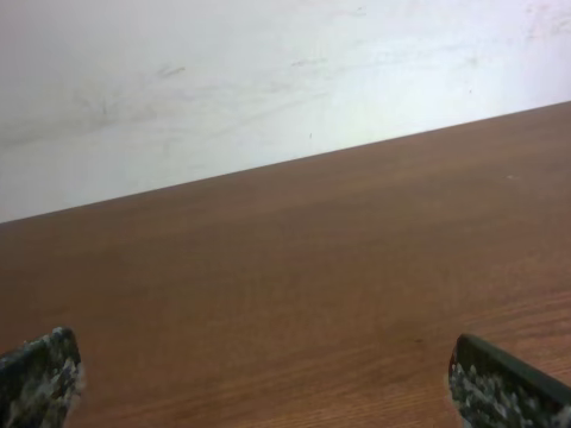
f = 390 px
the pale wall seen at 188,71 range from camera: 21.4 inches
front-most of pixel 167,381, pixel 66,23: Pixel 167,381
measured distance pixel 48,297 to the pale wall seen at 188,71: 13.6 inches
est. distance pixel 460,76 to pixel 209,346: 21.6 inches
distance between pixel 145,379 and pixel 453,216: 13.5 inches
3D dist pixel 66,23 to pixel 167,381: 18.5 inches
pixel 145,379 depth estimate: 11.7 inches
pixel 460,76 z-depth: 24.0 inches
